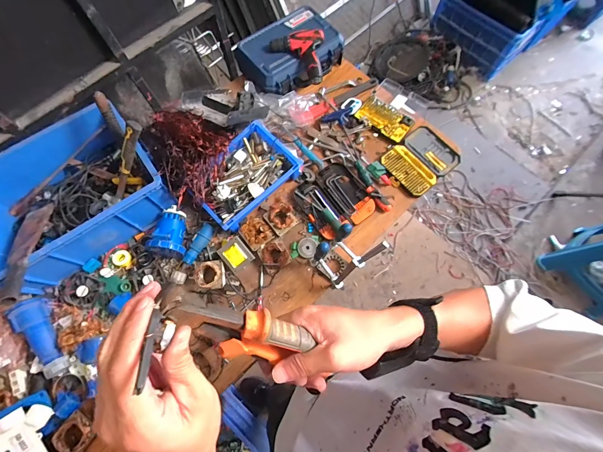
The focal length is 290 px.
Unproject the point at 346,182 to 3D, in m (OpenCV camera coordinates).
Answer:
(0.151, -0.146, 0.973)

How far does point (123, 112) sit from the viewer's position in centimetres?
126.3

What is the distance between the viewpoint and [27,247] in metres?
0.73

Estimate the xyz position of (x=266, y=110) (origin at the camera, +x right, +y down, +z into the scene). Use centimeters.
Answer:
(-12.3, -41.1, 104.0)

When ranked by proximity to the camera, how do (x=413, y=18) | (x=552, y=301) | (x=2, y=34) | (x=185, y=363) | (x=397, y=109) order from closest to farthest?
1. (x=185, y=363)
2. (x=2, y=34)
3. (x=397, y=109)
4. (x=552, y=301)
5. (x=413, y=18)

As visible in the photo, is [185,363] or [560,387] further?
[560,387]

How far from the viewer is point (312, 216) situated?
91.6cm

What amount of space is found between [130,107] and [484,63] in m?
2.36

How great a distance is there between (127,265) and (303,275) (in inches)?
20.74

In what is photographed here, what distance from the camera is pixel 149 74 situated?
4.183 ft

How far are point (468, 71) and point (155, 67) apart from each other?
2.20m

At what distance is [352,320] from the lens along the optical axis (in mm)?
273

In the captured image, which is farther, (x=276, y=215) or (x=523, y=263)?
(x=523, y=263)

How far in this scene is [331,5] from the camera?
1892mm

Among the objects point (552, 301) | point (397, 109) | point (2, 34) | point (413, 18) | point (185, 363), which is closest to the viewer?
point (185, 363)

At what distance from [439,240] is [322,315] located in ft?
5.62

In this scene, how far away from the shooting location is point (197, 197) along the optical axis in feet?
2.76

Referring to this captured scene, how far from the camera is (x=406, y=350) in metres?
0.30

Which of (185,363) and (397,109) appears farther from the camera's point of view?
(397,109)

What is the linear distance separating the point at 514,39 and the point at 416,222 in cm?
143.3

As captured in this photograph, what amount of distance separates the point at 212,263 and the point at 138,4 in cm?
80.7

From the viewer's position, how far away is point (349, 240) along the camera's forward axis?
0.94 m

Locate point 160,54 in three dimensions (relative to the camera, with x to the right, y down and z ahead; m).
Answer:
(-0.606, -0.739, 1.254)
